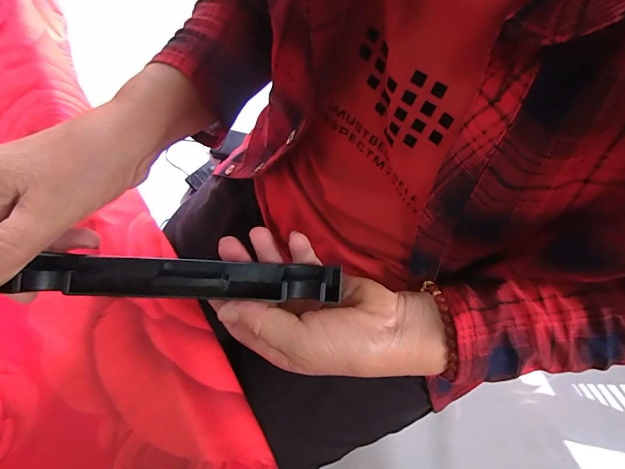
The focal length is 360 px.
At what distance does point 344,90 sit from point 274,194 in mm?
148

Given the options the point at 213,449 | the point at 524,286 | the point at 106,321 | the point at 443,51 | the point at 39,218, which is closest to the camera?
the point at 443,51

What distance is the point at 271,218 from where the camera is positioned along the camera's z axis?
1.237ft

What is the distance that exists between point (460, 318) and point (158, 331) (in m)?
0.257

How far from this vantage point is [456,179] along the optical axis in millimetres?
181

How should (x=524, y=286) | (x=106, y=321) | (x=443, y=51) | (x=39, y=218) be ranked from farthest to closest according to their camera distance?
1. (x=106, y=321)
2. (x=524, y=286)
3. (x=39, y=218)
4. (x=443, y=51)

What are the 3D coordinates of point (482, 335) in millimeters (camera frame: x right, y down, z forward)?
(111, 65, 220)

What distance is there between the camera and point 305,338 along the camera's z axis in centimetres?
22.0

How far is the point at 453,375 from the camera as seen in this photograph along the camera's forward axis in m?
0.228

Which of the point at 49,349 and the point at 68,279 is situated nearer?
the point at 68,279

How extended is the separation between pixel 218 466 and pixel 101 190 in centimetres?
22.4

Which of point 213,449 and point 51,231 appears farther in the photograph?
point 213,449

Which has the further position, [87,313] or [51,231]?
[87,313]

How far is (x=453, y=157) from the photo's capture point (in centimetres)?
17.6

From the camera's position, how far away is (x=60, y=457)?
0.303 meters

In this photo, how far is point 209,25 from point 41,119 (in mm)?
245

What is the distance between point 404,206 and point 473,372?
0.397 ft

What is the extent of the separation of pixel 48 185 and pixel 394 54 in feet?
0.654

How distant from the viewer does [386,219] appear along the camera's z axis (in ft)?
0.903

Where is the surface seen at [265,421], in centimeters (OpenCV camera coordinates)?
(-4.4, 18.5, 36.2)

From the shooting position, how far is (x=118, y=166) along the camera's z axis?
23.5 centimetres

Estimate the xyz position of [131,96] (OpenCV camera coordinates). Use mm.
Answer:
(-116, -91, 251)

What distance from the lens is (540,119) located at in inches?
5.42
